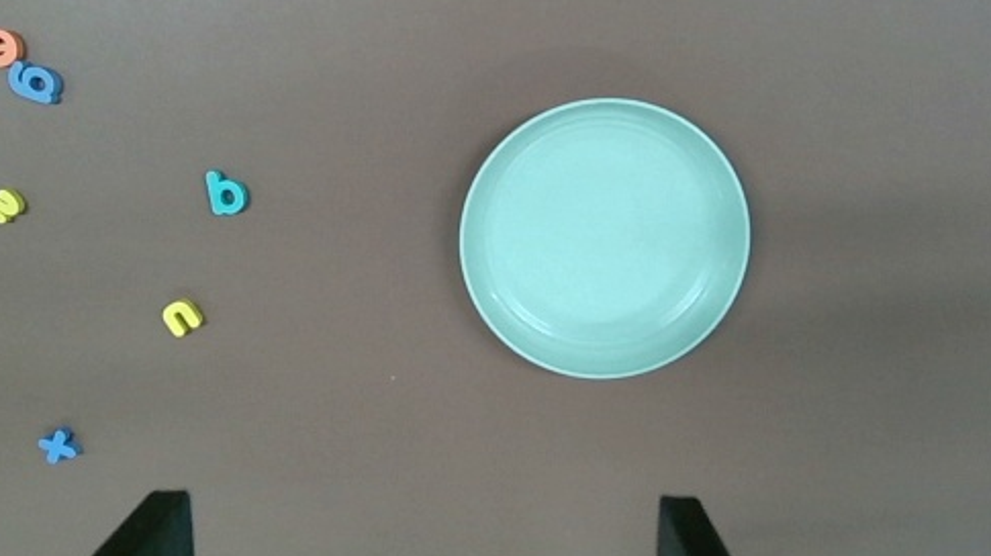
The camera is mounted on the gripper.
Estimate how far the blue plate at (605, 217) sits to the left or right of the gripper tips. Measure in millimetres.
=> Just about 100 mm right.
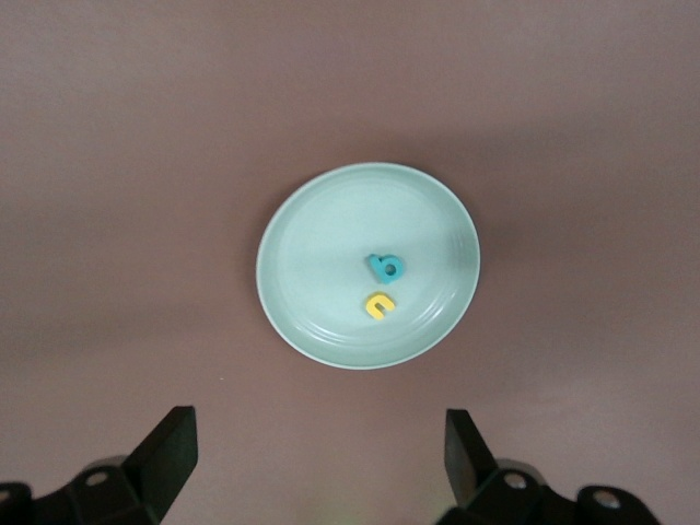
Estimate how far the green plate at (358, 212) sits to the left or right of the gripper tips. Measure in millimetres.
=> Just about 18 mm right.
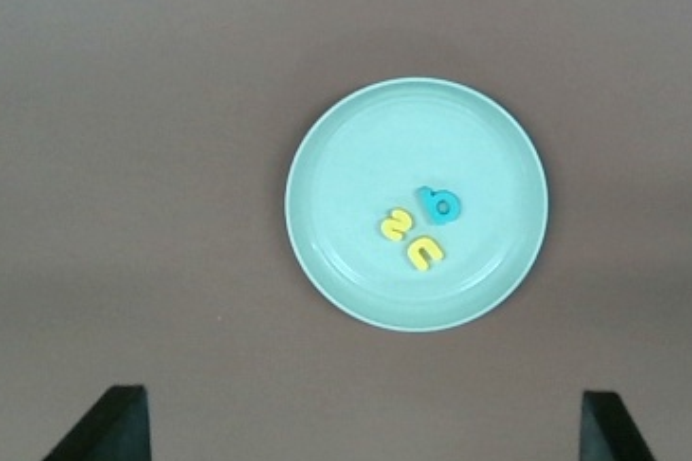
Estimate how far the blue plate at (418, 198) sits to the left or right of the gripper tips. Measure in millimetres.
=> Just about 13 mm right.
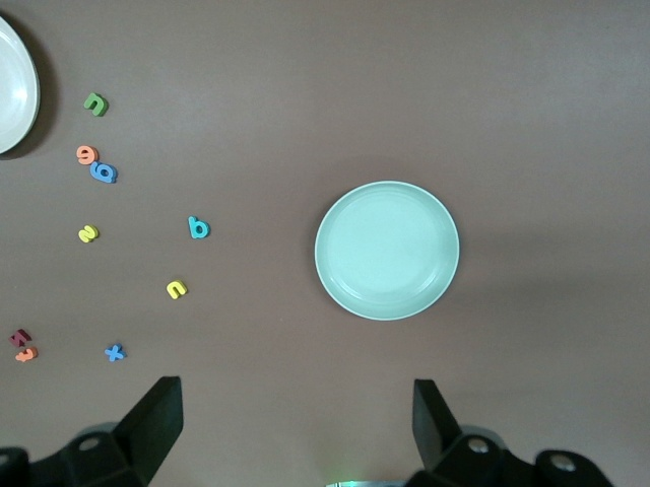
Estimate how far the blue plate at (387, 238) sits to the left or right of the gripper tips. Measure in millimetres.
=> Just about 99 mm right.
